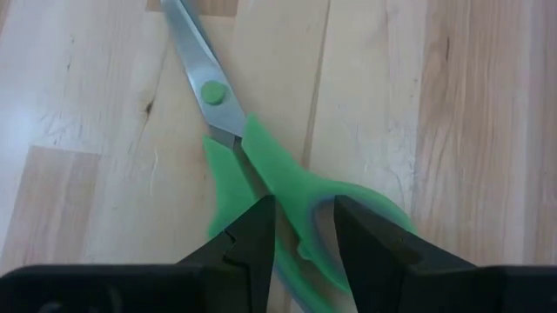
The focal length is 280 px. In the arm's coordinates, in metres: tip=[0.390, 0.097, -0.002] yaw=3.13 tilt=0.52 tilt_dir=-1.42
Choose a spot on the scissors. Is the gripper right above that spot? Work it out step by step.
Scissors: pixel (302, 190)
Going straight down, the gripper lands at: (306, 205)
Gap right in the picture ≈ -0.002 m
Gap up in the picture ≈ 0.006 m
Picture right, in the arm's axes = (cos(yaw), sin(yaw)) = (cos(3.13), sin(3.13)) = (-1.000, 0.012)
Picture up, in the arm's axes = (-sin(yaw), cos(yaw)) = (-0.012, -1.000)
Move = gap right × picture right + gap up × picture up = -0.002 × (-1.000, 0.012) + 0.006 × (-0.012, -1.000) = (0.002, -0.006) m
New position = tip + move = (0.390, 0.097) + (0.002, -0.006) = (0.392, 0.091) m
Length of the move = √(0.002² + (-0.006)²) = 0.006 m
Lined up (within 0.02 m)? 0.006 < 0.02, so yes
